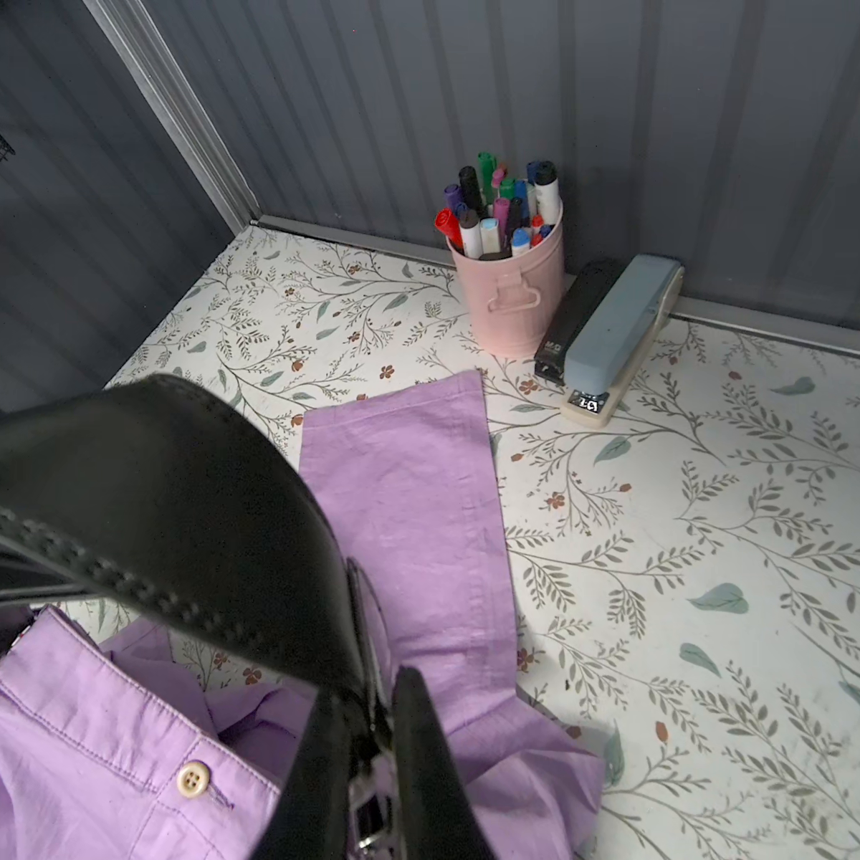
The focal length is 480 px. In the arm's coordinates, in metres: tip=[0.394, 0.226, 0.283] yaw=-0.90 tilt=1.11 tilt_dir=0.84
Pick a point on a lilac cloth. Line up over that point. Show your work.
Lilac cloth: at (57, 744)
Going straight down, the gripper lands at: (381, 696)
Offset right in the picture ≈ -0.214 m
Offset up in the picture ≈ 0.001 m
Picture right, in the arm's axes = (cos(yaw), sin(yaw)) = (cos(-0.90), sin(-0.90)) = (0.622, -0.783)
Picture up, in the arm's axes = (-sin(yaw), cos(yaw)) = (0.783, 0.622)
Move = offset right * picture right + offset up * picture up = -0.214 * (0.622, -0.783) + 0.001 * (0.783, 0.622) = (-0.132, 0.168) m
Target = tip + move = (0.394, 0.226) + (-0.132, 0.168) = (0.262, 0.394) m
Length of the move = sqrt((-0.132)^2 + 0.168^2) = 0.214 m
Already lined up (within 0.02 m)? 0.214 >= 0.02, so no
